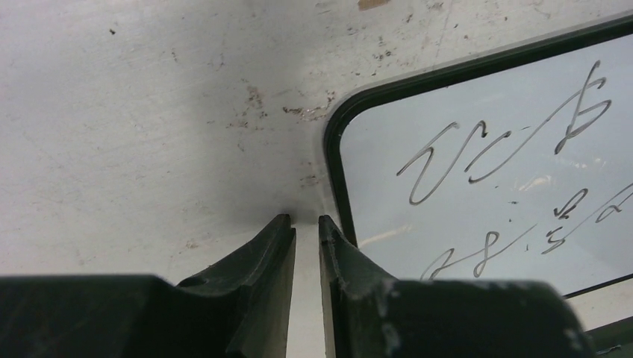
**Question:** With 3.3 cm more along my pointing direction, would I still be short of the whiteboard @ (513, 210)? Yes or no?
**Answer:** no

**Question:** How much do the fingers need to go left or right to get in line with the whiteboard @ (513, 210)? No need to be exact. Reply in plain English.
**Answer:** Taken left-right from the claw, the whiteboard @ (513, 210) is located 11 cm to the right.

